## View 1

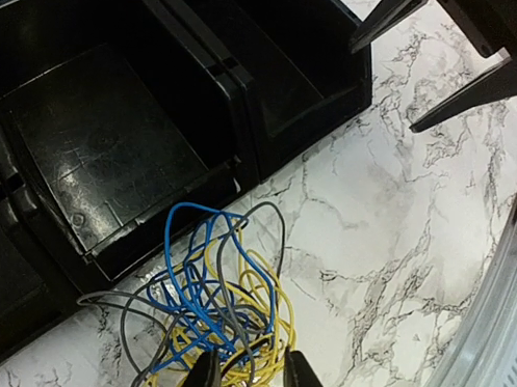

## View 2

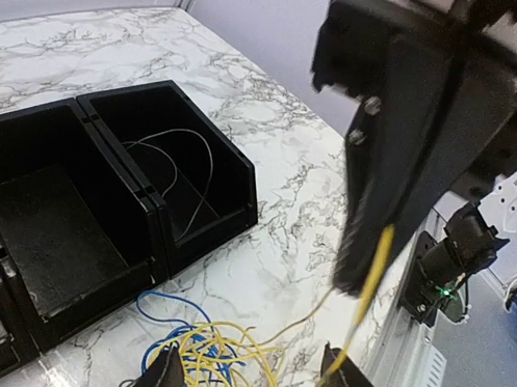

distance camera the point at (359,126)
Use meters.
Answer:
0.136
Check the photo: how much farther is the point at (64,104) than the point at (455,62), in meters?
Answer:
0.176
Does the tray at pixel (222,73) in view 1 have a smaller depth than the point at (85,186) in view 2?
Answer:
Yes
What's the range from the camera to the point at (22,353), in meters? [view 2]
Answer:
0.173
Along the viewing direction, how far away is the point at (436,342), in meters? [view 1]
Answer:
0.247
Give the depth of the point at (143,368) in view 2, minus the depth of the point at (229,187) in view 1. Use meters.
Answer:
0.043
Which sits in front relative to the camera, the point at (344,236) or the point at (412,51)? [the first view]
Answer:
point at (344,236)
